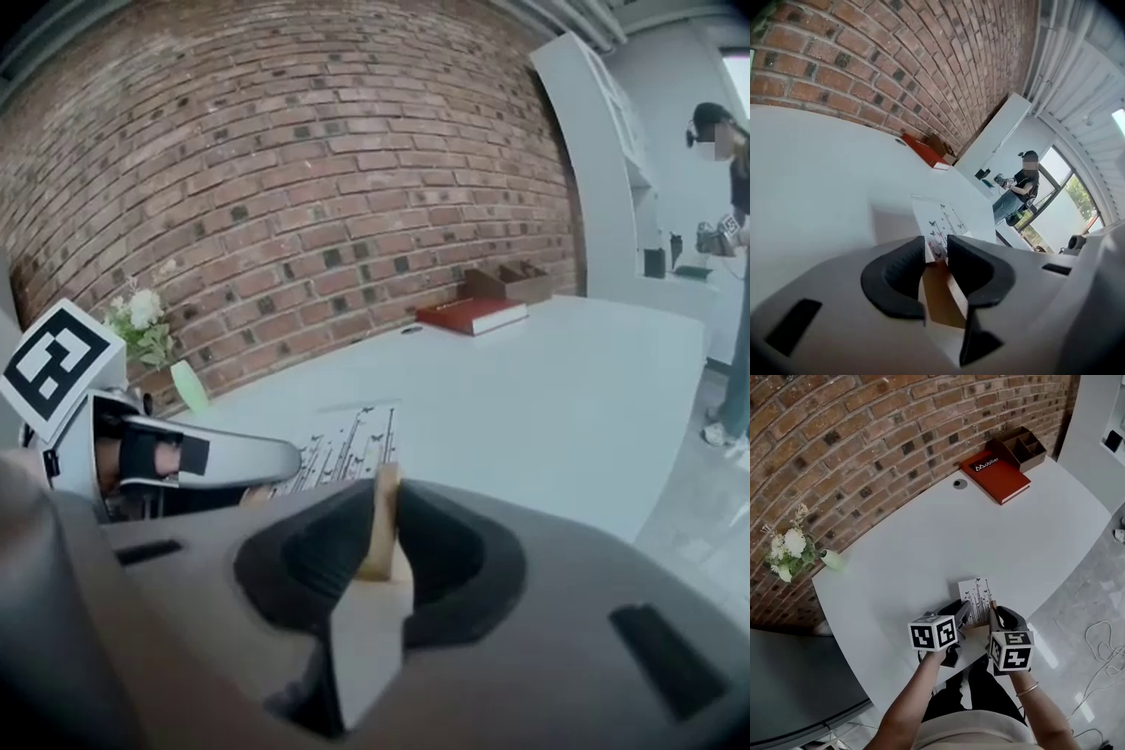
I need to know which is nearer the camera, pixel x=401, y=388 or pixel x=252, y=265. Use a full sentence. Weighing pixel x=401, y=388 against pixel x=252, y=265 for camera distance, the nearer is pixel x=401, y=388.
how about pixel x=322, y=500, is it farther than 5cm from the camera Yep.
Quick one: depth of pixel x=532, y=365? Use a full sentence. Pixel x=532, y=365 is at a depth of 26.0cm.
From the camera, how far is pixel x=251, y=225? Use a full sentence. The depth of pixel x=251, y=225 is 42.3cm.
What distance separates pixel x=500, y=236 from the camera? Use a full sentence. From the viewpoint of this photo, pixel x=500, y=236 is 60.8cm away.
